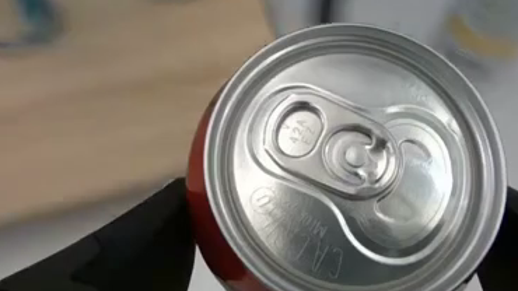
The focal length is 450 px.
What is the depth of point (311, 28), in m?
0.091
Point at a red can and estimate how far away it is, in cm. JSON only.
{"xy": [346, 182], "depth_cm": 8.2}
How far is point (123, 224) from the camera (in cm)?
7.9
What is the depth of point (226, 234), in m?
0.080
